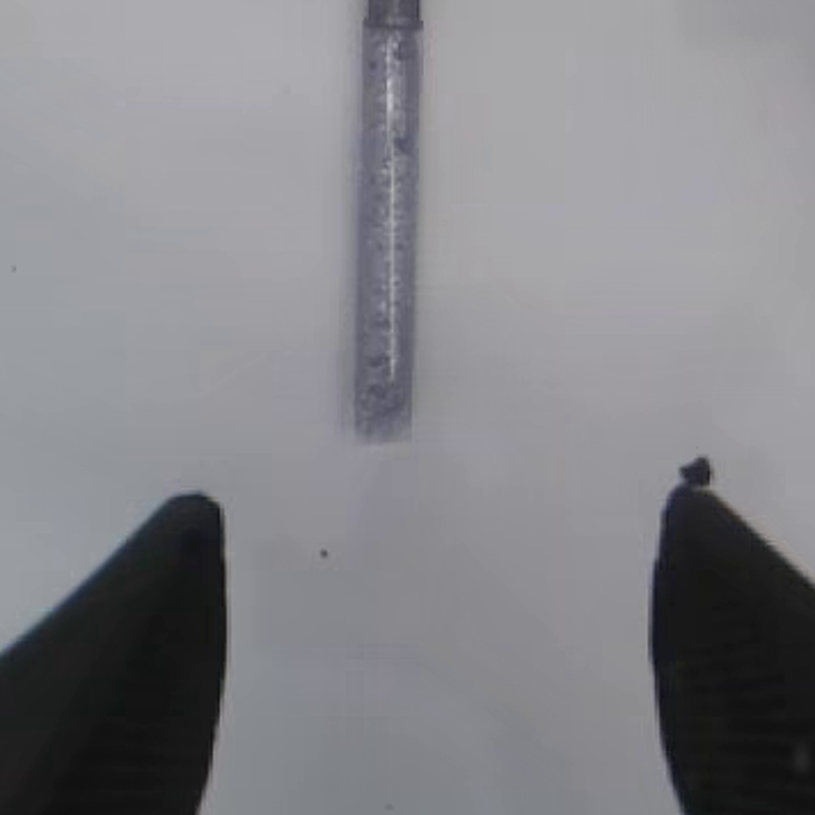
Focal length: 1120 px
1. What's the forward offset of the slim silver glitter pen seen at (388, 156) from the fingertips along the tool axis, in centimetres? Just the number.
15.3
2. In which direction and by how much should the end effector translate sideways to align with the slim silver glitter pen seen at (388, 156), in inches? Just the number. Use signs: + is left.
0.4
